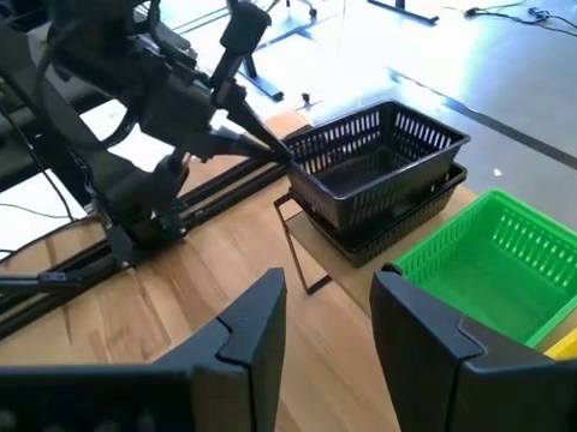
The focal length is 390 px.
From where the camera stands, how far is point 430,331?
69 millimetres

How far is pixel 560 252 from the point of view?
328 millimetres

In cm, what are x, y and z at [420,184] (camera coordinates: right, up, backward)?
(13.8, 3.3, -40.6)

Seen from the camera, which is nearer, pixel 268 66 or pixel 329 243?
pixel 329 243

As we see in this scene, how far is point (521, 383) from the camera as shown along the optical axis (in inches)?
1.85

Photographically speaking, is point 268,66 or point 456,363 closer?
point 456,363

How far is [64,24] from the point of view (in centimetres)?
29.4

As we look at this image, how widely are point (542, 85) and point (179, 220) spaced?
99.81 inches

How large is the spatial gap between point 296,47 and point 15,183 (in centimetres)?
282.0

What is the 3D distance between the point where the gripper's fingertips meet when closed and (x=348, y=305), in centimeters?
46.1

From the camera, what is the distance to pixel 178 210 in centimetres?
70.2

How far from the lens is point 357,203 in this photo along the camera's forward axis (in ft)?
1.22

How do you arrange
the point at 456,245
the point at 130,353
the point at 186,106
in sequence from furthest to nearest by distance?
the point at 130,353, the point at 456,245, the point at 186,106

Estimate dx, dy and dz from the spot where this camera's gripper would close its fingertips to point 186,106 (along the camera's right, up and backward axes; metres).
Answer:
(-0.096, 0.110, -0.215)

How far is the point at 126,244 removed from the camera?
0.66 m

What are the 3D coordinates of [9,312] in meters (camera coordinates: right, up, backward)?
(-0.455, -0.157, -0.632)

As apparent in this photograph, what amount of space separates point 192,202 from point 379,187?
17.64 inches

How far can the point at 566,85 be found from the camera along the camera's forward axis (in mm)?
2300

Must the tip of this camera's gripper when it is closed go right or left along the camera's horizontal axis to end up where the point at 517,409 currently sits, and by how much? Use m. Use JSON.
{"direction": "right", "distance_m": 0.017}

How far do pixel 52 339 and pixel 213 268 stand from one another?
26.4 cm

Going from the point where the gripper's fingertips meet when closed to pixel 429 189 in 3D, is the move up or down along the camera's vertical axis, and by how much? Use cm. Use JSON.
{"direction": "up", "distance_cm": 4.8}

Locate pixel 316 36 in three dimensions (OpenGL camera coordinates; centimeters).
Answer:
(24.2, 153.7, -332.7)

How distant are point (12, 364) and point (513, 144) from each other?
226.0cm

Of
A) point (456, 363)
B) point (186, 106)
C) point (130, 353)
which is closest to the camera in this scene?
point (456, 363)

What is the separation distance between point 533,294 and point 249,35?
33.8cm

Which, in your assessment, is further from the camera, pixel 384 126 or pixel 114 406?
pixel 384 126

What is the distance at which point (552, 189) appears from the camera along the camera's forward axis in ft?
5.91
